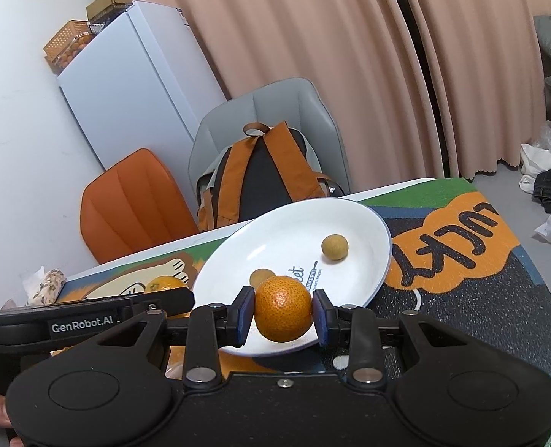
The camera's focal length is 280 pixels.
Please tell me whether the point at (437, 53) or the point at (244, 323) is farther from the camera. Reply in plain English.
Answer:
Of the point at (437, 53) and the point at (244, 323), the more remote from the camera is the point at (437, 53).
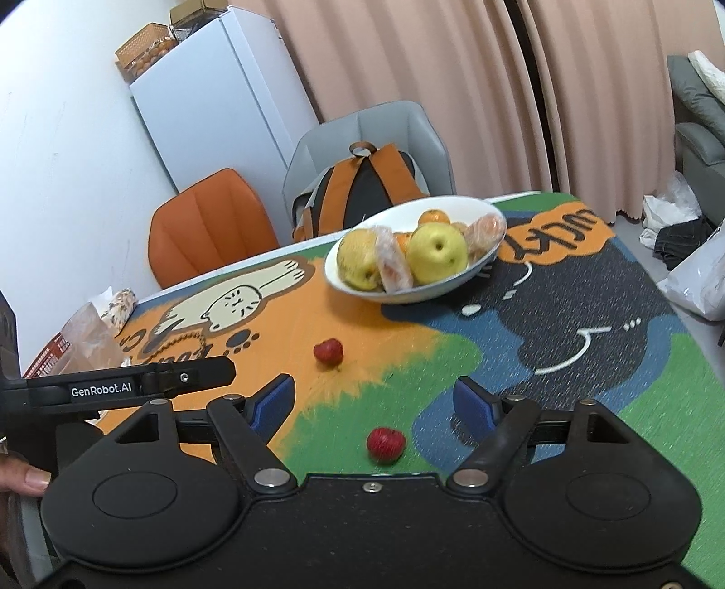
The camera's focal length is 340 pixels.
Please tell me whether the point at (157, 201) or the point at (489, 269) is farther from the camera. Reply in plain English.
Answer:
Of the point at (157, 201) and the point at (489, 269), the more remote from the camera is the point at (157, 201).
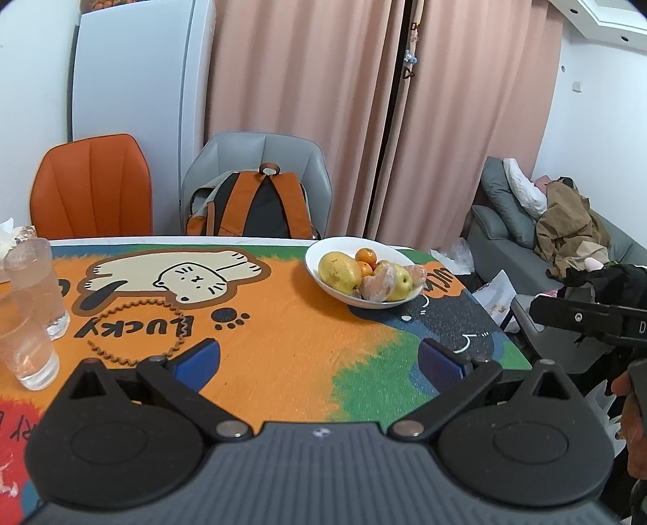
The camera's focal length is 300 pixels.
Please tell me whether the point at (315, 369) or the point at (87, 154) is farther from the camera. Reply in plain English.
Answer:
Of the point at (315, 369) and the point at (87, 154), the more remote from the camera is the point at (87, 154).
